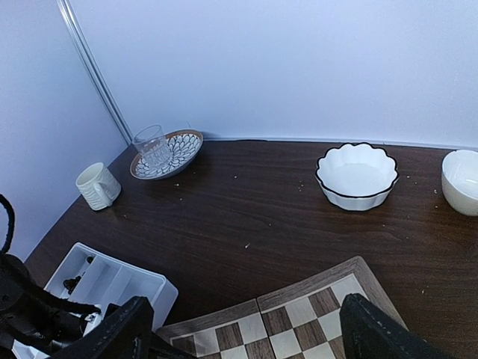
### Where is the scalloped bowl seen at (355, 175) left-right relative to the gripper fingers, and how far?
It comes to 19.8 cm right.

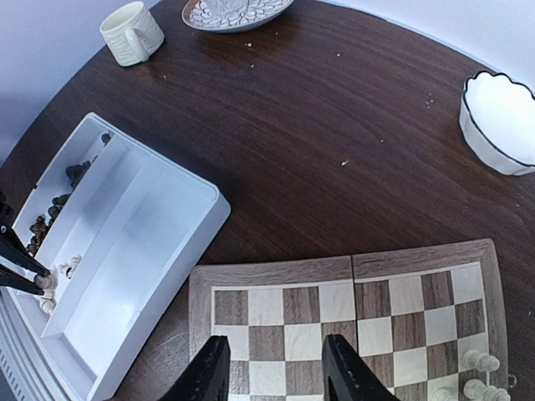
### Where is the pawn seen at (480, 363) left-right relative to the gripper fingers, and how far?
It comes to 15.6 cm right.

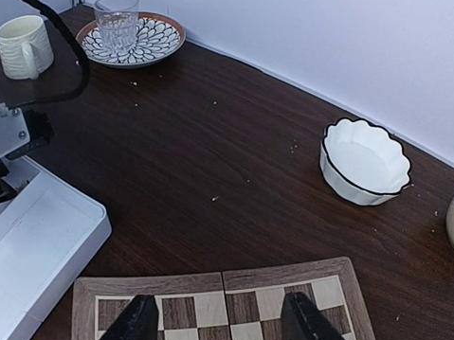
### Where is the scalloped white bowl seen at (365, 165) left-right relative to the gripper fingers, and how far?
It comes to 21.8 cm right.

